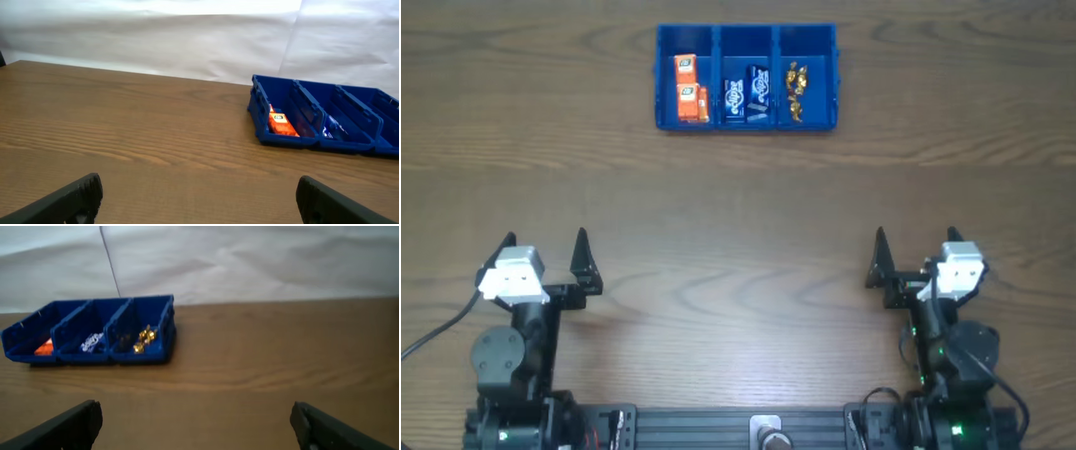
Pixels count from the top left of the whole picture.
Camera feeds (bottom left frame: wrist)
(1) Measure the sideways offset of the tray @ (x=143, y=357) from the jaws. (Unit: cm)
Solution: left: 10.1
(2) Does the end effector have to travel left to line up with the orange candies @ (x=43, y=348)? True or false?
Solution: true
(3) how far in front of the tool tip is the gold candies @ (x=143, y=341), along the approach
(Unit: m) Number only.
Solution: 0.309
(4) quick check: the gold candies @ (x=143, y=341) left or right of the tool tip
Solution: left
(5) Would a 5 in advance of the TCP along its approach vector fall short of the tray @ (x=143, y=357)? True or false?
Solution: true
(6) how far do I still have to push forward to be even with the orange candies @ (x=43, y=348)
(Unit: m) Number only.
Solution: 0.268
